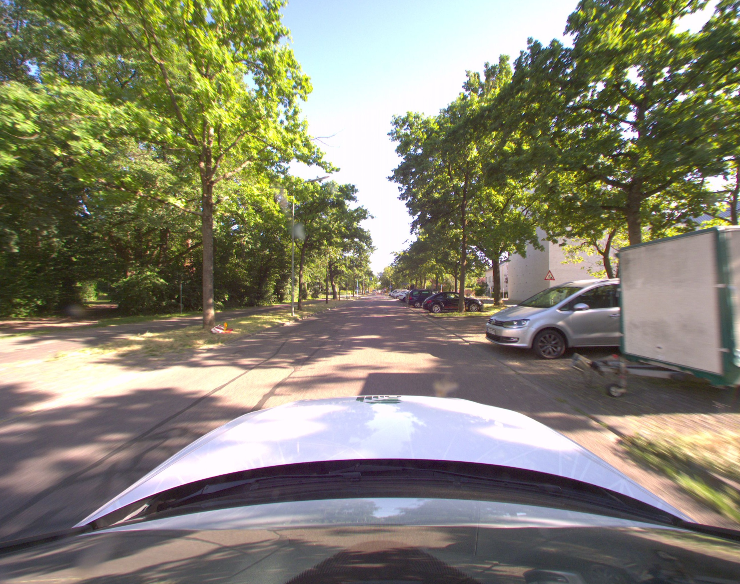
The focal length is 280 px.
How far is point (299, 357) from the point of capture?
6.64 metres

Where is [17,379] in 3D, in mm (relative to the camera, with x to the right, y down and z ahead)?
(-6539, 1602, 5060)

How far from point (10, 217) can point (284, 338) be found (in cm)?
1095

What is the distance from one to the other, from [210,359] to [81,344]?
4576 millimetres

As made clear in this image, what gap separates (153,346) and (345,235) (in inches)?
688

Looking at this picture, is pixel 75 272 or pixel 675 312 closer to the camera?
pixel 675 312

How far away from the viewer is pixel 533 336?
6.11 metres

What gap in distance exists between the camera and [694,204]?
1213 cm

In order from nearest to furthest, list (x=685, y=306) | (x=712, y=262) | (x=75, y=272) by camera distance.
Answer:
(x=712, y=262), (x=685, y=306), (x=75, y=272)

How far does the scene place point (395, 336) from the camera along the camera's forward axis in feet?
30.8

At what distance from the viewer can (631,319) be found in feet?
15.3

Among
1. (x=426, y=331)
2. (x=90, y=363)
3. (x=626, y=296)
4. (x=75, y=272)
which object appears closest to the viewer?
(x=626, y=296)

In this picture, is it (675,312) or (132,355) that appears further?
(132,355)

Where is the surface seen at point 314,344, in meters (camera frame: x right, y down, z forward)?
(-1.82, 1.60, 8.30)

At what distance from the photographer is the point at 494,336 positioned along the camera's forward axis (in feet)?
22.6

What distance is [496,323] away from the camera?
671cm

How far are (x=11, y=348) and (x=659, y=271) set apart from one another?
47.1 ft

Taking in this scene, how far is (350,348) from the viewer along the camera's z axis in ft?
24.7

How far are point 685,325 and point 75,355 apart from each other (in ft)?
39.2

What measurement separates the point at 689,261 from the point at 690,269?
94 mm

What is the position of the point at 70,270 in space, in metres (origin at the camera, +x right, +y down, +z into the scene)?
(-27.64, -1.78, 25.15)

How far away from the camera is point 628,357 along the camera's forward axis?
15.6ft

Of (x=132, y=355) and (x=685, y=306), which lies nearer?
(x=685, y=306)
